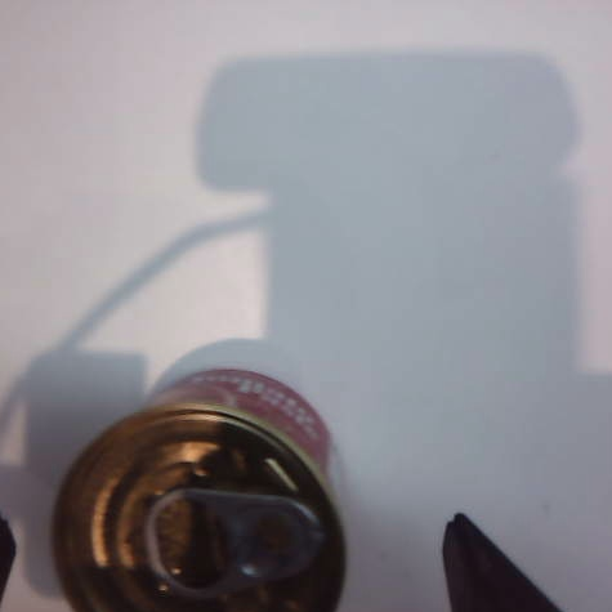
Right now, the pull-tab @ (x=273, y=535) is 1.7 cm from the gripper tips.
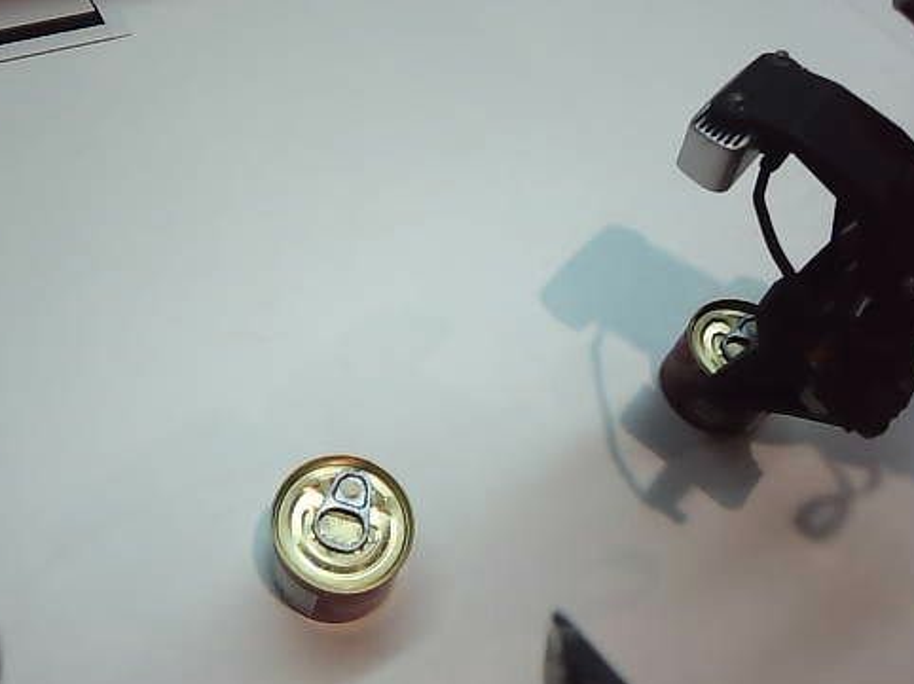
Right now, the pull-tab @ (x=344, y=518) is 23.7 cm from the gripper tips.
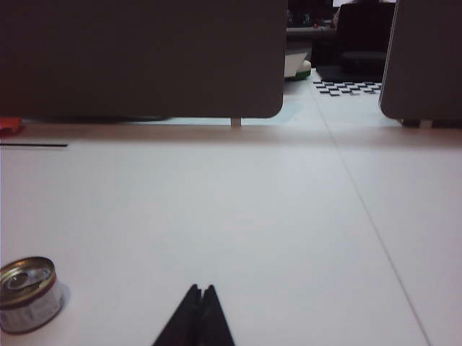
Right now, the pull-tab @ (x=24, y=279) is 26.1 cm from the gripper tips.
